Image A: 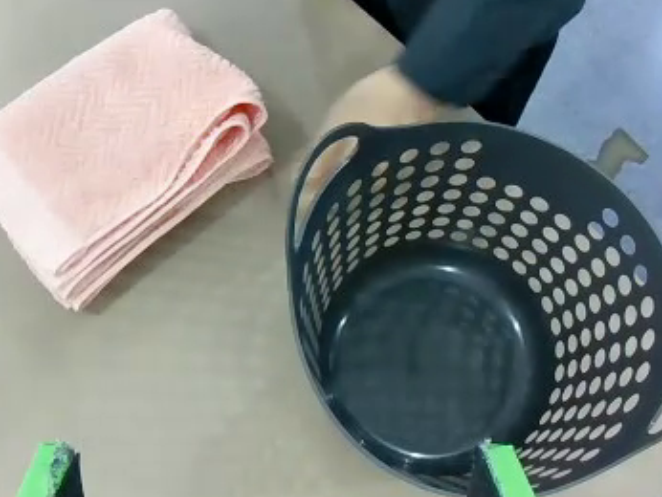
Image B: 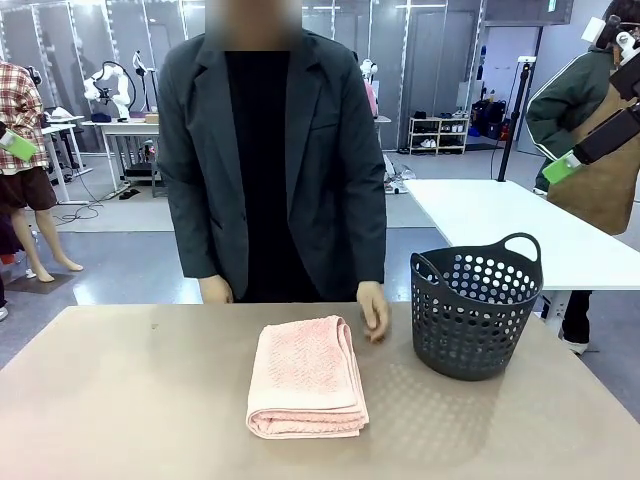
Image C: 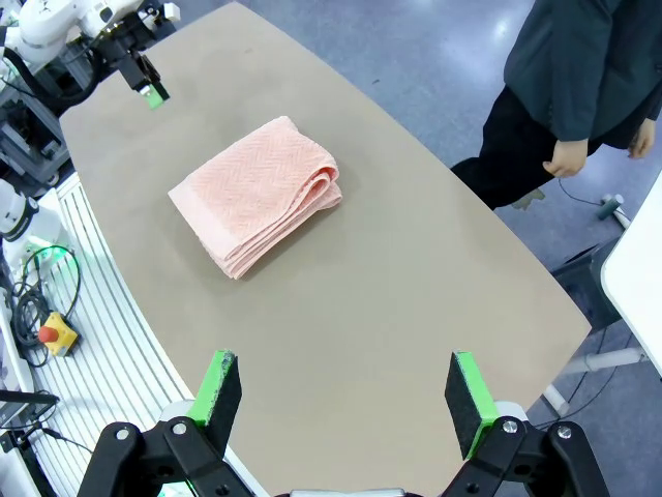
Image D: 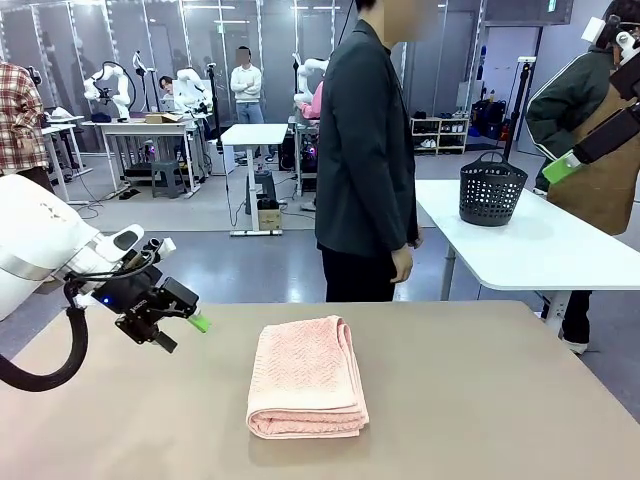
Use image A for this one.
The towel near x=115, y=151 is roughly 9.7 inches across.
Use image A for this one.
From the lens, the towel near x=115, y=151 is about 23.4 inches away.
